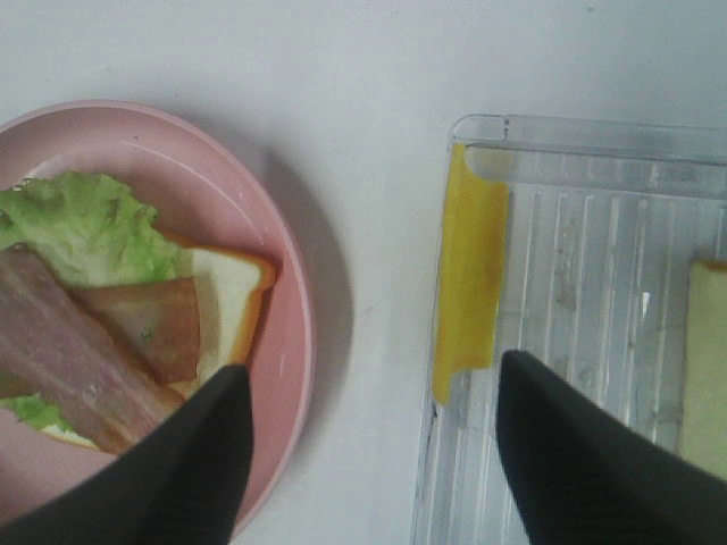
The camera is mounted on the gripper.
Question: Please tell me how far I should go up or down in the gripper frame to center on the plate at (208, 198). Use centimetres.
Answer: Estimate: 0.1 cm up.

Question: Forward gap along the approach axis between gripper tips and the plate in centimetres?
Answer: Roughly 15.7 cm.

Question: The plate - right of the hand or not? True or false?
Answer: False.

